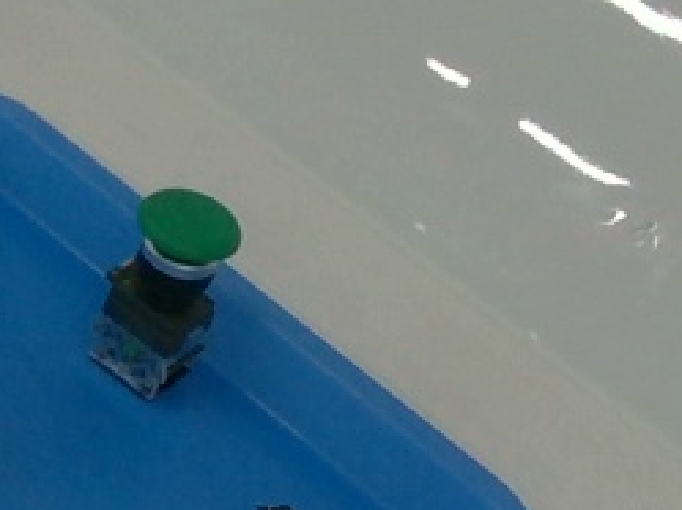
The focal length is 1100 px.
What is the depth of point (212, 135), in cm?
59.4
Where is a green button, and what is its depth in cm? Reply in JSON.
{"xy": [190, 228], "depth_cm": 39.0}
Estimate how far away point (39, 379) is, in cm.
41.2
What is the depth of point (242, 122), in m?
0.616
